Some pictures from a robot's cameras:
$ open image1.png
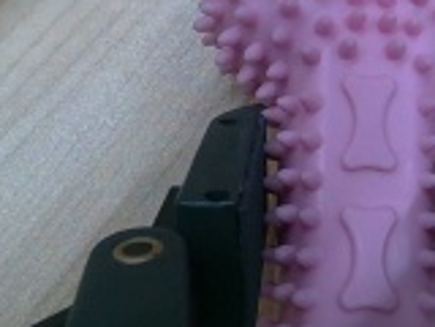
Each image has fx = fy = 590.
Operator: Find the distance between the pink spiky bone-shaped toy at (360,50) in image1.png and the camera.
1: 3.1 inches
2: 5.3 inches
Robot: 1
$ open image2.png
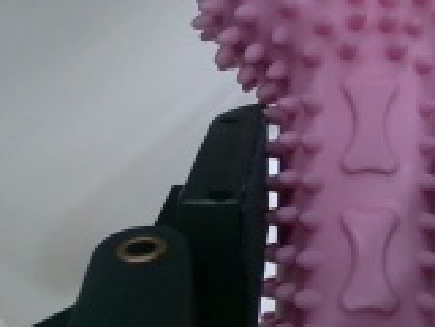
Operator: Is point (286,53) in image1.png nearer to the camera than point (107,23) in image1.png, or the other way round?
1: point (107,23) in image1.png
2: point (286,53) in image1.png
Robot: 2
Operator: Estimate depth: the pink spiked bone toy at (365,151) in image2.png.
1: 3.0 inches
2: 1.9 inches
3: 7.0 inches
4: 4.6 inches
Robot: 1
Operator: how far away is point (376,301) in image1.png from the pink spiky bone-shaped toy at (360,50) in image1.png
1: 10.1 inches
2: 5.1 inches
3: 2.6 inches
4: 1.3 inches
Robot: 4
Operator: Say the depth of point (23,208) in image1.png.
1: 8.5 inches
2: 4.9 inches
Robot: 2
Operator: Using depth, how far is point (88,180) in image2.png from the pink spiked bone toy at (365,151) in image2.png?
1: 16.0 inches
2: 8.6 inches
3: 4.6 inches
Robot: 2
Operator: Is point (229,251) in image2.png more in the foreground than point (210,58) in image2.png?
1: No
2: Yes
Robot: 2
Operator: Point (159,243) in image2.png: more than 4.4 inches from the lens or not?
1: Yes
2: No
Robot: 2
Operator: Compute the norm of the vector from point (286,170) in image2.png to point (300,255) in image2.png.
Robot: 0.5 inches
